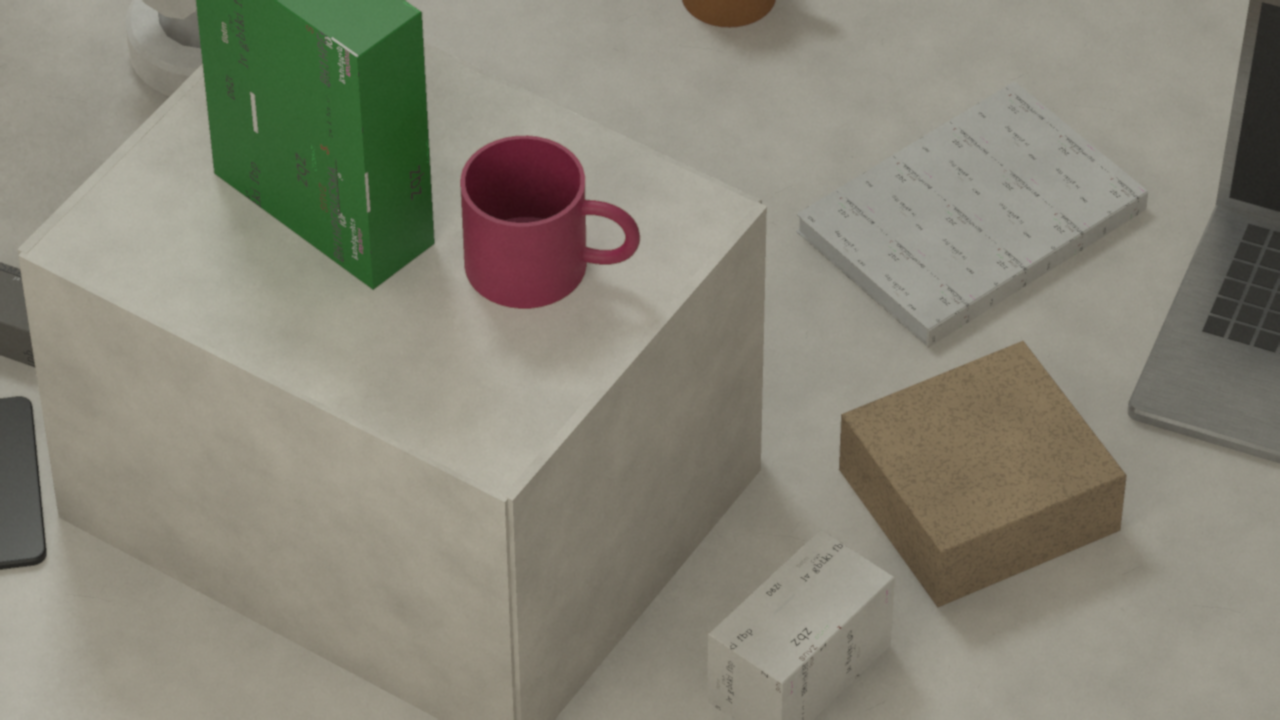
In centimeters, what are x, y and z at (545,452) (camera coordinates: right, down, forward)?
(-5.9, 5.8, 294.5)

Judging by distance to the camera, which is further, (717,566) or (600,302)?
(717,566)

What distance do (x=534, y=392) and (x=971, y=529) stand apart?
0.36 m

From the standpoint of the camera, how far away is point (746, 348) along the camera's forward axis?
124.38 inches

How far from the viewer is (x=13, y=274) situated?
11.007 ft

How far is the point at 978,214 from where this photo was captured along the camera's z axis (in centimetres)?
341.6

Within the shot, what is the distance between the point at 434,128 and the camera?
3.13 metres

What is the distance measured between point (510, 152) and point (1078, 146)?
59.4 cm

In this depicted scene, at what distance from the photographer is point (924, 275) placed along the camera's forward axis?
337.7cm

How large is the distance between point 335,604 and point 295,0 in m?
0.44

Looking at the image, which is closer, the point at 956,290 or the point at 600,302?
the point at 600,302

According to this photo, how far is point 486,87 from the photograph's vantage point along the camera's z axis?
3155mm

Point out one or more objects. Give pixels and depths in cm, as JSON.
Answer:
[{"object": "mug", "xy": [531, 222], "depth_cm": 296.8}]

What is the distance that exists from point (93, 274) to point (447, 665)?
13.50 inches

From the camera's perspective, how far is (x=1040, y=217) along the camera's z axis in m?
3.41

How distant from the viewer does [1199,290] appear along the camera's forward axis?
11.075 feet

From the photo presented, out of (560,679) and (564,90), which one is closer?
(560,679)

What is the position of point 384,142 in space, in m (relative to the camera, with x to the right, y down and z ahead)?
(-0.159, -0.135, 2.950)
